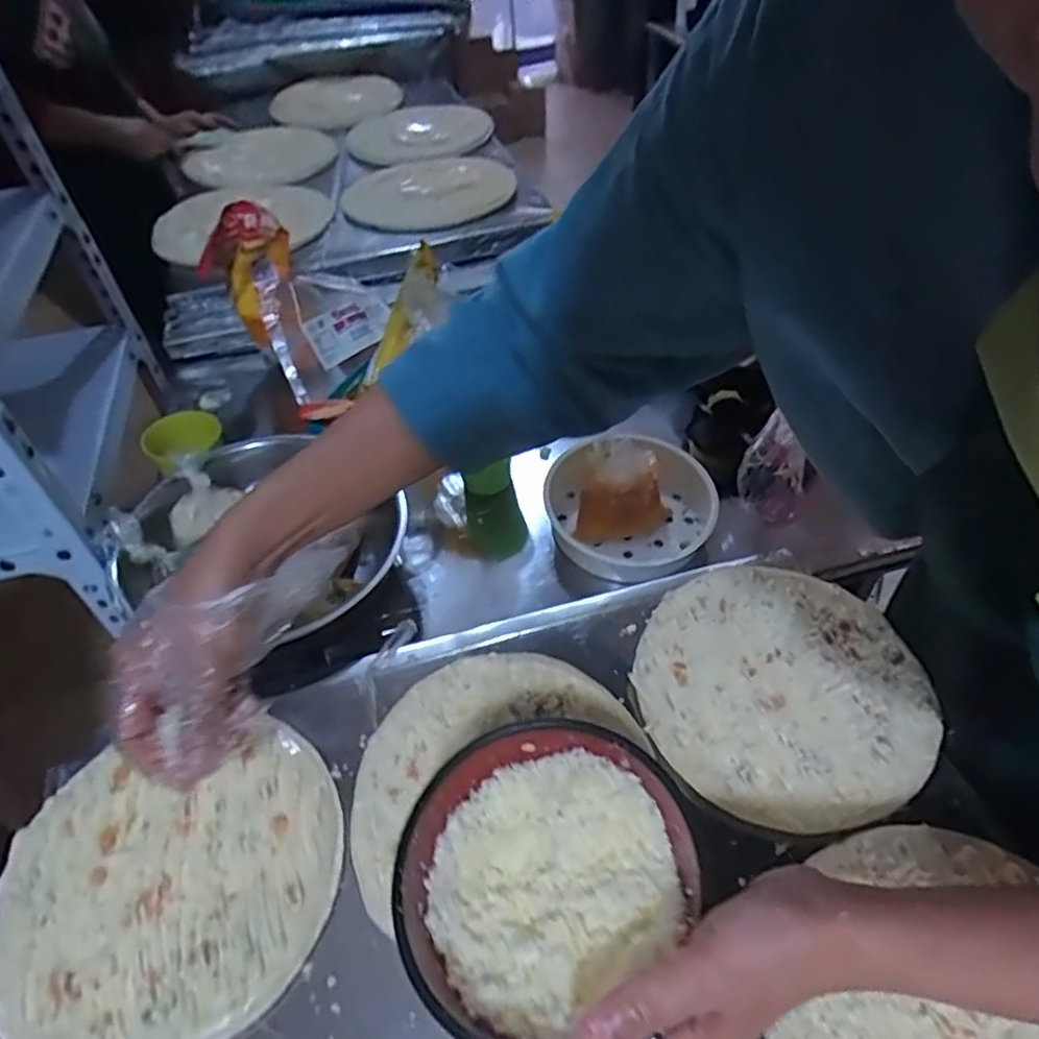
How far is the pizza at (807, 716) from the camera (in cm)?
48.2
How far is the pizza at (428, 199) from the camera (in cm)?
110.1
